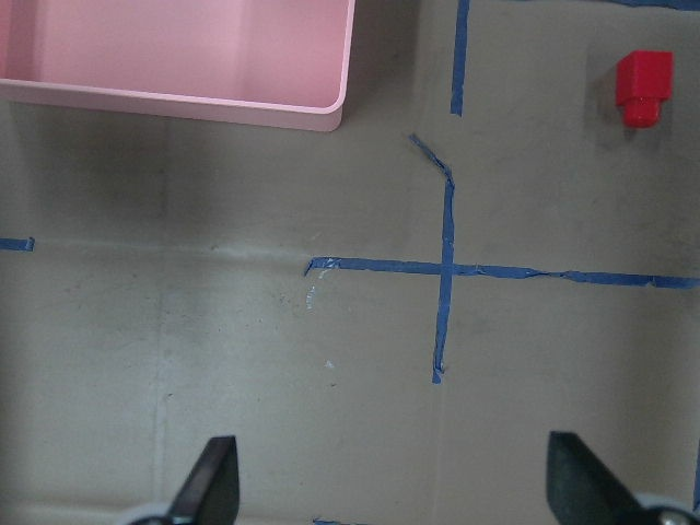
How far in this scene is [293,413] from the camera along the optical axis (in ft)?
1.50

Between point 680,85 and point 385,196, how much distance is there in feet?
0.89

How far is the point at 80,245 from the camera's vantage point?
45.7 centimetres

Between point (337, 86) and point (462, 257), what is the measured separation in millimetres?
184

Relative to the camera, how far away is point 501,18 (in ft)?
1.43

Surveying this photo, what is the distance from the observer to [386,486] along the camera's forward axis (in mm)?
457

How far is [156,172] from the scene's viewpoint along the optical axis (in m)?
0.45

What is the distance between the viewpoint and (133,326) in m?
0.46

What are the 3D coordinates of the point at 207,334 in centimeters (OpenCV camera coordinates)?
(-13.0, 6.4, 45.6)

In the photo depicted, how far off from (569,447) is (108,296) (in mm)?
427

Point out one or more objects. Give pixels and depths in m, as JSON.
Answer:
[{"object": "red block", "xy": [643, 89], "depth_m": 0.404}]

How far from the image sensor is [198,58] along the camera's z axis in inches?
17.47

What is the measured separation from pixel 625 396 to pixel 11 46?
0.62 metres

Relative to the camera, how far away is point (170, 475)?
1.520 ft

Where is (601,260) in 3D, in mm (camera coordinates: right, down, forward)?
(216, -2, 443)
